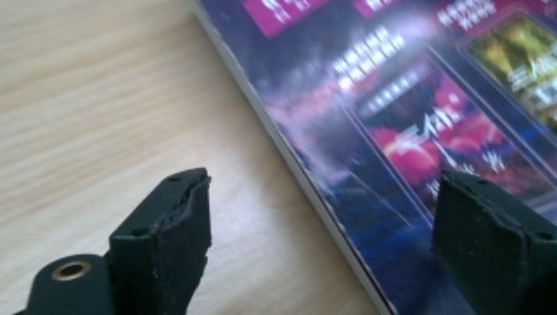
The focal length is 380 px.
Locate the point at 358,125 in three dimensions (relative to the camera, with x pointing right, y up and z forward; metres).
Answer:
(0.028, 0.011, 0.131)

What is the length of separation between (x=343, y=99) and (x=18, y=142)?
13.0 cm

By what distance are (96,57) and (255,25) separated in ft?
0.28

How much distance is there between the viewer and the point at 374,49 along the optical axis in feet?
0.48

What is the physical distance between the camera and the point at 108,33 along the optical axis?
7.83 inches

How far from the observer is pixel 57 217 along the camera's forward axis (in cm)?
13.5

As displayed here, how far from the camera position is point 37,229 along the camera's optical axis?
132 millimetres

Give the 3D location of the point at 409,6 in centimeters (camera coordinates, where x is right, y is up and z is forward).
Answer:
(5.3, 6.2, 15.4)

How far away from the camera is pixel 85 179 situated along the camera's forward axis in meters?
0.14

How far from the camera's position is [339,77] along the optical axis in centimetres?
14.1

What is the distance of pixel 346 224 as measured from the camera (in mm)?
116

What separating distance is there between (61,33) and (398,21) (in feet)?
0.54

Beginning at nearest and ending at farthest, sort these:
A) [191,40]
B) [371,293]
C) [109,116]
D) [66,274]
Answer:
[66,274], [371,293], [109,116], [191,40]

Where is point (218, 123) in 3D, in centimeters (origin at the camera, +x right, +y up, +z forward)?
(-2.6, 1.5, 16.7)

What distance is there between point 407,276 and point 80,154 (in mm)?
130

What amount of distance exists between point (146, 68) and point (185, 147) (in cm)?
5.4

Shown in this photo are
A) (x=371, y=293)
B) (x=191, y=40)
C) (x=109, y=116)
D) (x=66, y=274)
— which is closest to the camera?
(x=66, y=274)

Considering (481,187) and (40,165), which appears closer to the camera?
(481,187)

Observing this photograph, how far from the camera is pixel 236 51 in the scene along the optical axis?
150mm

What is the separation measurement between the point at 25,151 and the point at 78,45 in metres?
0.07

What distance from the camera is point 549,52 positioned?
139 mm

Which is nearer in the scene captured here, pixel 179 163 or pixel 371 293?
pixel 371 293
